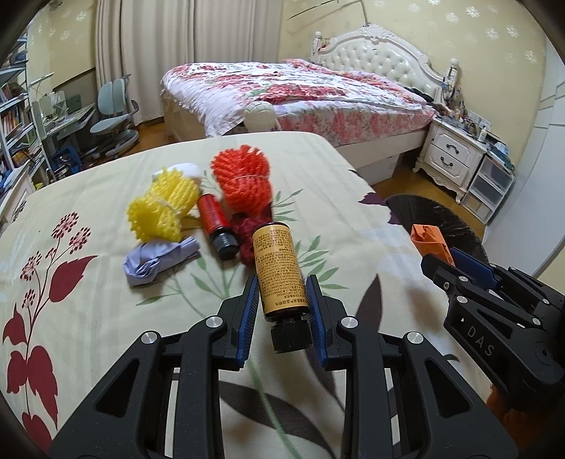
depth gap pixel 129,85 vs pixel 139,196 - 1.4 m
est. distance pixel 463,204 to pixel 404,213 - 1.7 m
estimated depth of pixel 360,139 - 1.0 m
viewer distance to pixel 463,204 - 1.4 m
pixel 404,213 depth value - 0.4 m
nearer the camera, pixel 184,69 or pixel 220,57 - Pixel 184,69
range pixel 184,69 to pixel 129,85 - 1.1 m
